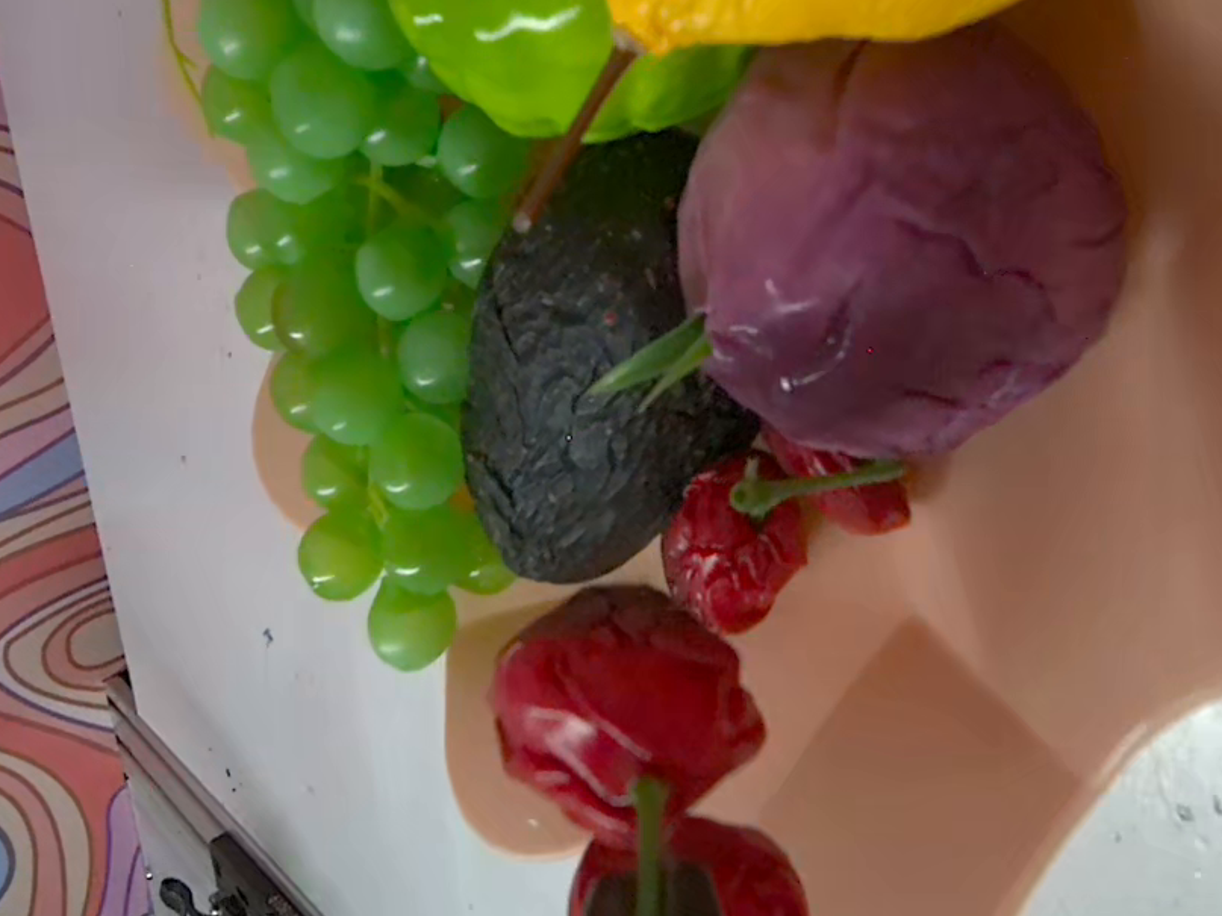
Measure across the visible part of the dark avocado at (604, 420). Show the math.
True size: about 6.6 cm
Endpoints: (555, 195), (634, 555)
Size in the image = sqrt((634 - 555)^2 + (555 - 195)^2) = 369 px
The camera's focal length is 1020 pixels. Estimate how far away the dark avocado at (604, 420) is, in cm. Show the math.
Distance = focal length * true size / size in the image = 1020 * 6.6 / 369 = 18.2 cm
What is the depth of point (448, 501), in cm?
20.8
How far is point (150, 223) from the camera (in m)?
0.47
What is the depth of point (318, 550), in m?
0.21
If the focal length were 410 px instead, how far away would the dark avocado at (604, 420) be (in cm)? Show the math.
Distance = focal length * true size / size in the image = 410 * 6.6 / 369 = 7.3 cm
